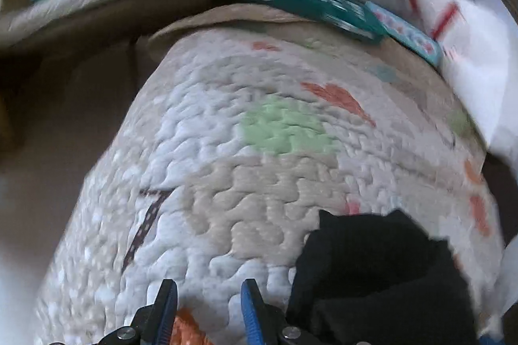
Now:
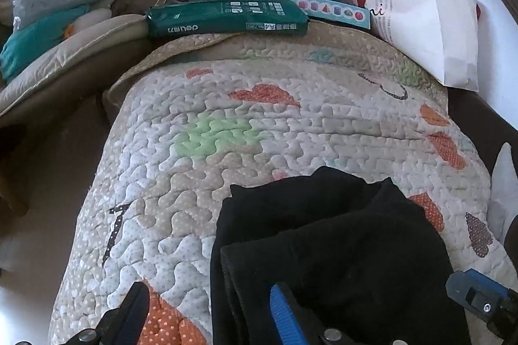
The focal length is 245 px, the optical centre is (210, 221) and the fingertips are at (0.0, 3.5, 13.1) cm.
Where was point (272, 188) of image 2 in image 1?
[365, 229]
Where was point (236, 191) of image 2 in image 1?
[325, 219]
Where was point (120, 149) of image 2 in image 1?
[163, 109]
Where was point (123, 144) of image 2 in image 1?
[167, 103]
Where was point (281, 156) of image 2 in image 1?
[354, 179]
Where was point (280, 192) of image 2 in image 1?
[374, 237]
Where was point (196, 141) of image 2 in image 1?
[266, 129]
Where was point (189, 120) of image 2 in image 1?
[256, 98]
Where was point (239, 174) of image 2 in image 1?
[316, 190]
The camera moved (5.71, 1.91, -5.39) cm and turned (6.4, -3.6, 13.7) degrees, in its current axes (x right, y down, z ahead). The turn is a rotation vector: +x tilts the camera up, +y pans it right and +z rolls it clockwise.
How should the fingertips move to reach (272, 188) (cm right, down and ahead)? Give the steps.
Match in image 1: (365, 229)
Lens distortion: too large to triangulate
Depth ≈ 18.5 cm
Right of the camera ≈ 4.8 cm
Down from the camera ≈ -2.6 cm
From the fingertips = (right, down, depth) - fingertips = (4.8, -2.6, 18.5) - (0.0, 3.5, 13.1) = (4.8, -6.1, 5.4) cm
Between the fingers? no
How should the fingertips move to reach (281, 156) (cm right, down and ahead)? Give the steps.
Match in image 1: (354, 179)
Lens distortion: too large to triangulate
Depth ≈ 23.9 cm
Right of the camera ≈ 7.3 cm
Down from the camera ≈ -6.7 cm
From the fingertips = (right, down, depth) - fingertips = (7.3, -6.7, 23.9) - (0.0, 3.5, 13.1) = (7.3, -10.2, 10.8) cm
Between the fingers? no
